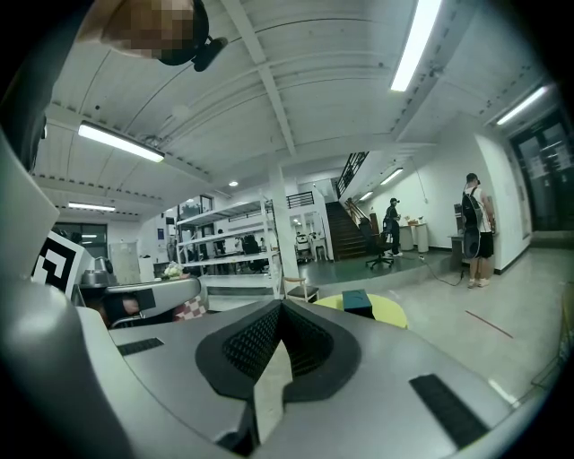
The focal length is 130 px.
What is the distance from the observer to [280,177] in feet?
7.53

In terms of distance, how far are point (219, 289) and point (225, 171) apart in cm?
264.9

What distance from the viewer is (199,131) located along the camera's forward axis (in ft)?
4.60

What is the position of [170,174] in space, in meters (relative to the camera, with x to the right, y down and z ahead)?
(-2.298, -1.125, 2.070)

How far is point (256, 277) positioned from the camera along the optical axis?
219.7 centimetres

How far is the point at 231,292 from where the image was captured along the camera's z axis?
261.4 cm

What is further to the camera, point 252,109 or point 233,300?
point 233,300

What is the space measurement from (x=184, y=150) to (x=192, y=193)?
4.155ft

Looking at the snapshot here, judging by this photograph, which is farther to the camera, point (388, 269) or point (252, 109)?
point (388, 269)

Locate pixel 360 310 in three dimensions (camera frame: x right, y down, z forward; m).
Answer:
(0.380, 0.407, 0.573)

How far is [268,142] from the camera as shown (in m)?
2.00

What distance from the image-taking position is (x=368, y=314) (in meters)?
0.56

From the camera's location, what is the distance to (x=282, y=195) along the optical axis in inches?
90.20

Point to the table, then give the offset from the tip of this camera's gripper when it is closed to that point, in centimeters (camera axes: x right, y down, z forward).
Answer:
(390,311), offset (57.8, 39.0, 45.3)

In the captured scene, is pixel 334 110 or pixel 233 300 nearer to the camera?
pixel 334 110

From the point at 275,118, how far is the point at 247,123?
0.39 m

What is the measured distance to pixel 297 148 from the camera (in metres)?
2.20

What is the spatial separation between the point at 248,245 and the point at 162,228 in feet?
13.26

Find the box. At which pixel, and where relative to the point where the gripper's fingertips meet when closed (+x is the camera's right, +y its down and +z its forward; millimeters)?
(358, 302), offset (396, 336, 519)
